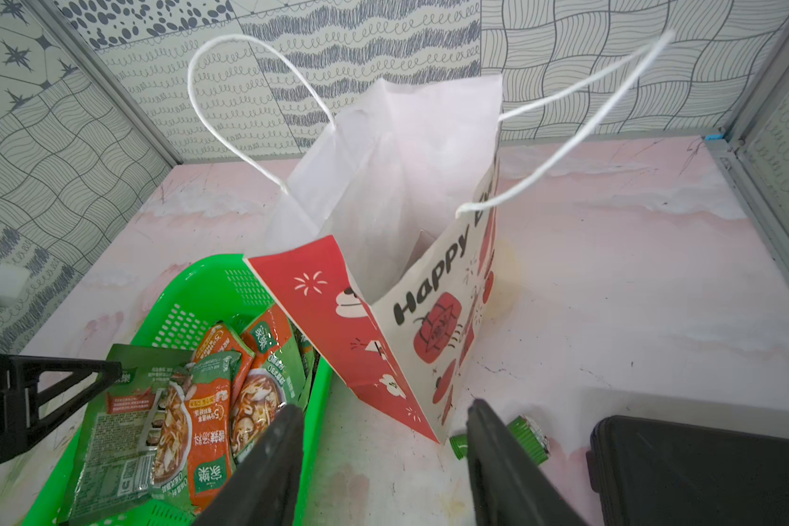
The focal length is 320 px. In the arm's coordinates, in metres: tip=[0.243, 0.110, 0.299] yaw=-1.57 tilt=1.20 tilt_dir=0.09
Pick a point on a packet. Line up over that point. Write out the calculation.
Packet: pixel (119, 434)
Going straight down, the gripper lands at: (446, 503)
Error right in the image ~ -0.342 m
Error up in the image ~ 0.051 m
Image right, in the arm's axes = (cos(yaw), sin(yaw)) = (cos(-1.57), sin(-1.57)) = (0.001, -1.000)
Image up, in the arm's axes = (-sin(yaw), cos(yaw)) = (1.000, 0.001)
Move = error right * image right + error up * image up = -0.342 * (0.001, -1.000) + 0.051 * (1.000, 0.001) = (0.051, 0.342) m
Target = tip + move = (0.243, 0.110) + (0.051, 0.342) = (0.294, 0.452) m
Length of the move = sqrt(0.051**2 + 0.342**2) = 0.346 m
Lined up before moving (within 0.02 m)? 0.346 >= 0.02, so no
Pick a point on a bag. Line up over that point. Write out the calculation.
Bag: pixel (343, 271)
Going straight down, the gripper lands at: (446, 503)
Error right in the image ~ -0.040 m
Error up in the image ~ 0.095 m
Image right, in the arm's axes = (cos(yaw), sin(yaw)) = (cos(-1.57), sin(-1.57)) = (0.001, -1.000)
Image up, in the arm's axes = (-sin(yaw), cos(yaw)) = (1.000, 0.001)
Move = error right * image right + error up * image up = -0.040 * (0.001, -1.000) + 0.095 * (1.000, 0.001) = (0.095, 0.040) m
Target = tip + move = (0.243, 0.110) + (0.095, 0.040) = (0.338, 0.150) m
Length of the move = sqrt(0.095**2 + 0.040**2) = 0.103 m
Lined up before moving (within 0.02 m)? 0.103 >= 0.02, so no
